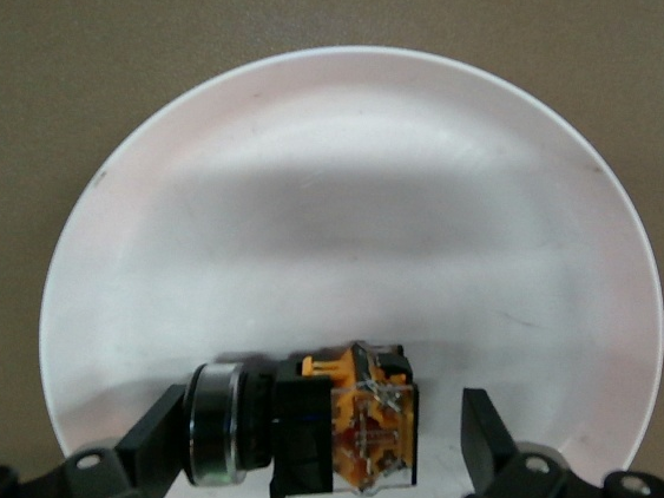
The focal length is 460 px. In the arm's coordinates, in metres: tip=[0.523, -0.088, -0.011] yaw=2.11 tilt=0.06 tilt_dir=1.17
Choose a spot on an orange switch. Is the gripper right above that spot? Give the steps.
Orange switch: pixel (336, 425)
Where the gripper would land: (332, 399)
Error right in the image ≈ 0.002 m
Error up in the image ≈ 0.011 m (measured parallel to the ground, though from here the point appears below the landing spot)
Image right, in the arm's axes = (cos(yaw), sin(yaw)) = (cos(2.11), sin(2.11)) = (-0.513, 0.858)
Image up, in the arm's axes = (-sin(yaw), cos(yaw)) = (-0.858, -0.513)
Move = error right × image right + error up × image up = 0.002 × (-0.513, 0.858) + 0.011 × (-0.858, -0.513) = (-0.010, -0.004) m
Target = tip + move = (0.523, -0.088) + (-0.010, -0.004) = (0.513, -0.092) m
Distance to move = √((-0.010)² + (-0.004)²) = 0.011 m
Lined up (within 0.02 m)? 0.011 < 0.02, so yes
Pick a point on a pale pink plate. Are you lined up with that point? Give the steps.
Pale pink plate: pixel (336, 207)
Where the gripper would land: (332, 399)
Error right in the image ≈ 0.003 m
Error up in the image ≈ 0.069 m
Image right, in the arm's axes = (cos(yaw), sin(yaw)) = (cos(2.11), sin(2.11)) = (-0.513, 0.858)
Image up, in the arm's axes = (-sin(yaw), cos(yaw)) = (-0.858, -0.513)
Move = error right × image right + error up × image up = 0.003 × (-0.513, 0.858) + 0.069 × (-0.858, -0.513) = (-0.061, -0.033) m
Target = tip + move = (0.523, -0.088) + (-0.061, -0.033) = (0.462, -0.121) m
Distance to move = √((-0.061)² + (-0.033)²) = 0.069 m
Lined up (within 0.02 m)? 0.069 ≥ 0.02, so no
